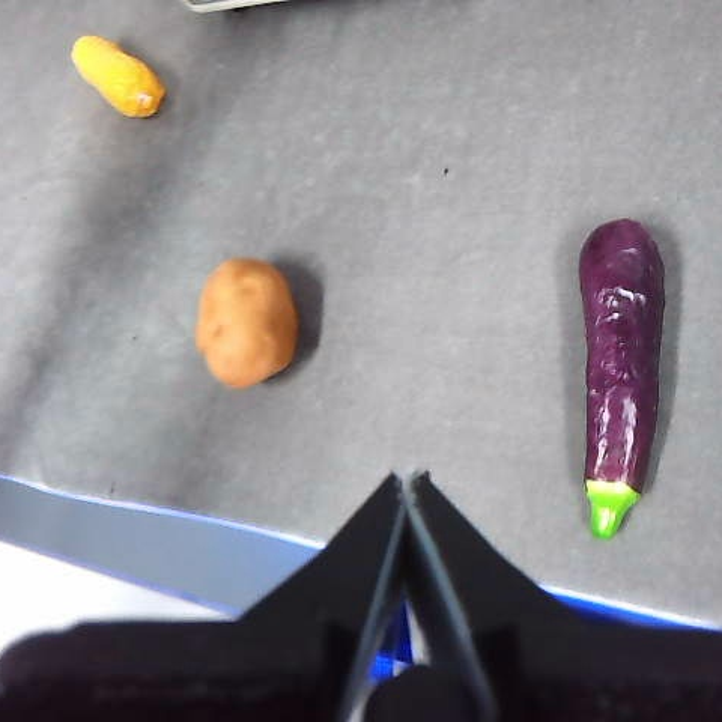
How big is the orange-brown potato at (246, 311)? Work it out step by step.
True size ≈ 8.4 cm
Edge pixels: (246, 259), (246, 385)
Size in pixels = 385 - 259 = 126 px
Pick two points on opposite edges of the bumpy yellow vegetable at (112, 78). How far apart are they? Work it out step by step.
True size ≈ 4.2 cm
Edge pixels: (100, 93), (132, 57)
Size in pixels = √((132 - 100)² + (93 - 57)²) = 48 px
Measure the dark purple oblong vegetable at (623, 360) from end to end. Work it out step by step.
True size ≈ 15.2 cm
Edge pixels: (620, 220), (628, 508)
Size in pixels = √((628 - 620)² + (508 - 220)²) = 288 px
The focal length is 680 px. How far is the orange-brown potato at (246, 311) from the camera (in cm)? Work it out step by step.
Depth = focal length · true size / size in pixels = 680 · 8.4 / 126 = 45.3 cm
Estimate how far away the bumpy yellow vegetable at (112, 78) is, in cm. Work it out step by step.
Depth = focal length · true size / size in pixels = 680 · 4.2 / 48 = 59.5 cm
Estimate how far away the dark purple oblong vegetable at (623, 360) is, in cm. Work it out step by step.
Depth = focal length · true size / size in pixels = 680 · 15.2 / 288 = 35.9 cm
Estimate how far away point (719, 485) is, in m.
0.342
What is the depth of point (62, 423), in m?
0.538
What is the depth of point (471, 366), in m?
0.414
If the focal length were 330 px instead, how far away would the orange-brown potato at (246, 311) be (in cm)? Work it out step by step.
Depth = focal length · true size / size in pixels = 330 · 8.4 / 126 = 22.0 cm
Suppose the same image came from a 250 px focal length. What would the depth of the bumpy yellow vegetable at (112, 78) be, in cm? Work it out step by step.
Depth = focal length · true size / size in pixels = 250 · 4.2 / 48 = 21.9 cm
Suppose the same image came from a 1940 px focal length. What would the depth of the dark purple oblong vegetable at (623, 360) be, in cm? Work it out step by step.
Depth = focal length · true size / size in pixels = 1940 · 15.2 / 288 = 102.4 cm
